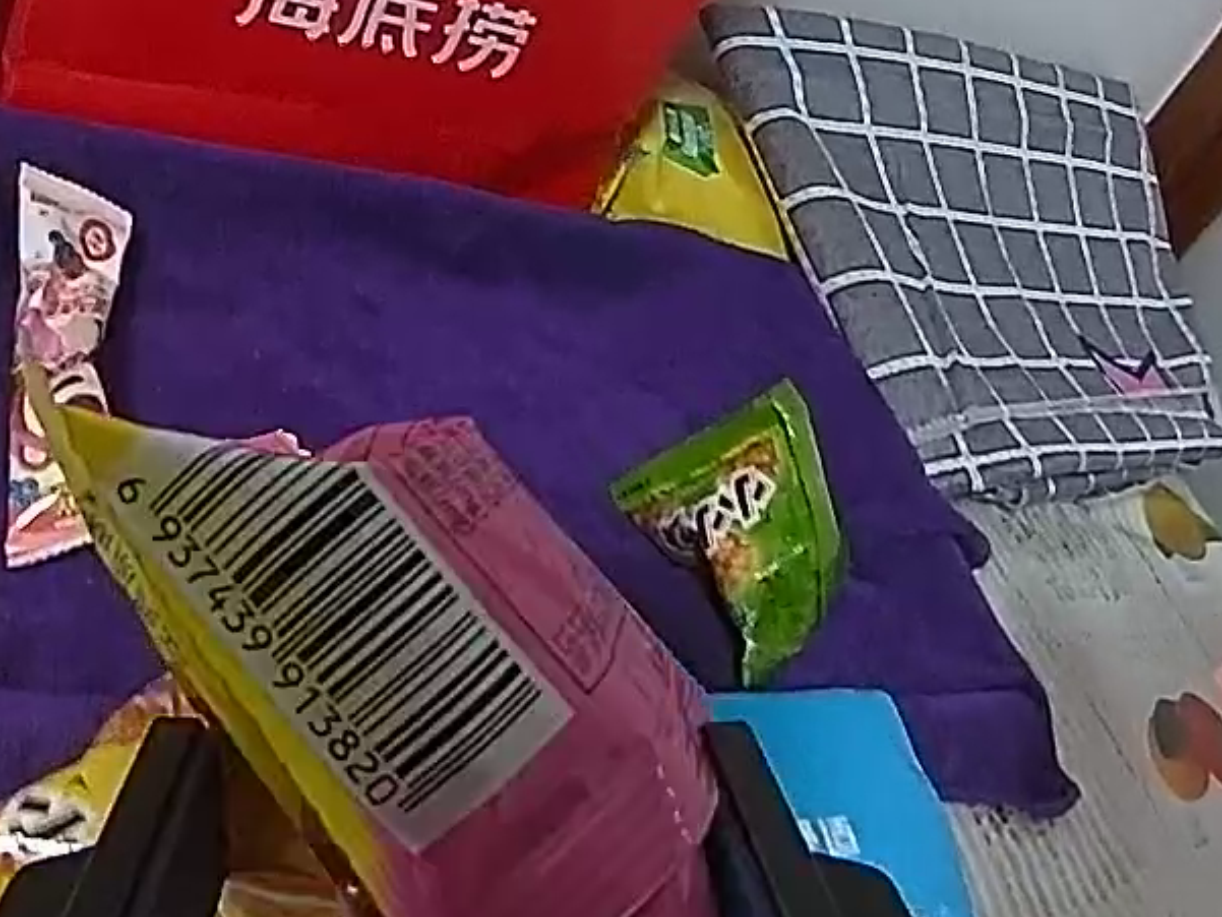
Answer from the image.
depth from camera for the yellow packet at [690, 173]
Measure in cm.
~48.2 cm
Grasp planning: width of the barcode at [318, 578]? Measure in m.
~0.017 m
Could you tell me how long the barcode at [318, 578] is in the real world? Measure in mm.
~37 mm
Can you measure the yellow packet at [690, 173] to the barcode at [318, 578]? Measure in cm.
~41.4 cm
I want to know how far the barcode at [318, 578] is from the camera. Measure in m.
~0.100 m
